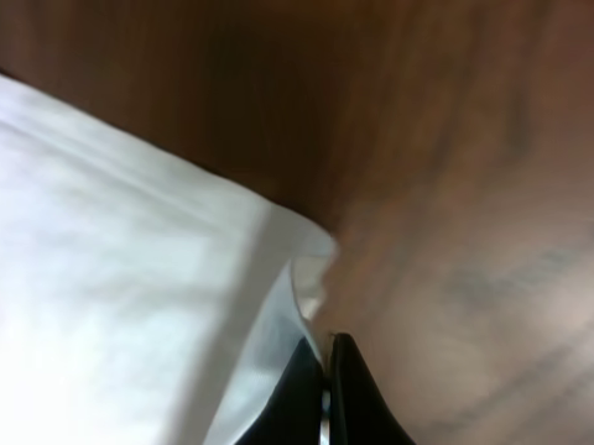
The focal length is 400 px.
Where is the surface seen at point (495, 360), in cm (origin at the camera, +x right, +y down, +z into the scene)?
(7.5, 5.2, 14.6)

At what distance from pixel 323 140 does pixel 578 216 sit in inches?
3.58

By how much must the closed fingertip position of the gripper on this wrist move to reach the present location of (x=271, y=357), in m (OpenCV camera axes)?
(-0.017, 0.023, 0.077)

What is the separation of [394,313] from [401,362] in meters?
0.021

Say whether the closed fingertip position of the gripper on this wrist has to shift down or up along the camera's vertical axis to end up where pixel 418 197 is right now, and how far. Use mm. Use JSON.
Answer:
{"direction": "up", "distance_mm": 44}

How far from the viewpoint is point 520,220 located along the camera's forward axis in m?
0.132

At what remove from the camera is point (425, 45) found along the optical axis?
130mm

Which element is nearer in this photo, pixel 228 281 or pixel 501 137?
pixel 501 137

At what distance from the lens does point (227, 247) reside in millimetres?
167

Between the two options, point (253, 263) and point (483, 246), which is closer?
point (483, 246)

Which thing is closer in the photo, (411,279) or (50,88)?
(411,279)

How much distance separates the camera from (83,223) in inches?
7.35

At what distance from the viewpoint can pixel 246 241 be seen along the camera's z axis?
0.538 feet

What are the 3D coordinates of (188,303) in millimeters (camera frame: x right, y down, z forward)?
(-47, 35, 178)

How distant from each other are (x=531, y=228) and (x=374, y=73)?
0.076 metres

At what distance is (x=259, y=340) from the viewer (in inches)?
6.74

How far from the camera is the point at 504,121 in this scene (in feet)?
0.418

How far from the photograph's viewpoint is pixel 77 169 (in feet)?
0.595

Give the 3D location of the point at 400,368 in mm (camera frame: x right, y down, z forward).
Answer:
(41, 59, 158)

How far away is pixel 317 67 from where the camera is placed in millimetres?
142

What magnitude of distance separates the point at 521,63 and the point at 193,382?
184 mm

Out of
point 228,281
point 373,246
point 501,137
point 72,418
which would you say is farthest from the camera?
point 72,418

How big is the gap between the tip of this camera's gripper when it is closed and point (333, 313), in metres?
0.066

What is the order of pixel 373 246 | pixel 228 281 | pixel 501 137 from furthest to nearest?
1. pixel 228 281
2. pixel 373 246
3. pixel 501 137

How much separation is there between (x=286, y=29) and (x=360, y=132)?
0.045 m

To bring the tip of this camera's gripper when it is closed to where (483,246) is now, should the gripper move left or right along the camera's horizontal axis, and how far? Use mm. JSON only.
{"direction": "right", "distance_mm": 59}

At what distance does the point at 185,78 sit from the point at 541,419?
189 millimetres
